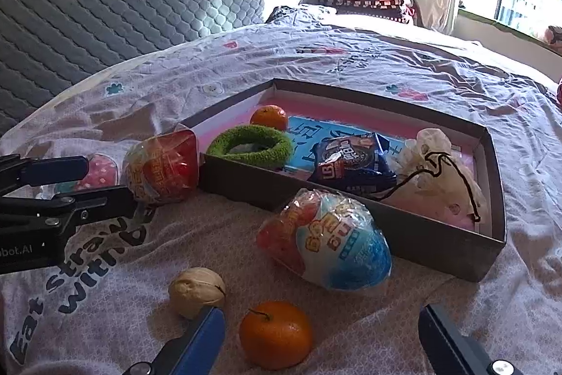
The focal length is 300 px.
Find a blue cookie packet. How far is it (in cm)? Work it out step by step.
Pixel: (351, 164)
Opposite edges: (314, 170), (387, 161)
Span in pixels = sqrt((387 - 314)**2 + (170 - 161)**2) = 74 px
Real span ~ 5.3 cm
Distance from the camera = focal length * real span / span in pixels = 300 * 5.3 / 74 = 21.5 cm
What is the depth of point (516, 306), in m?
0.168
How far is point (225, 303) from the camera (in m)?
0.167
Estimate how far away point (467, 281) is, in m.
0.186
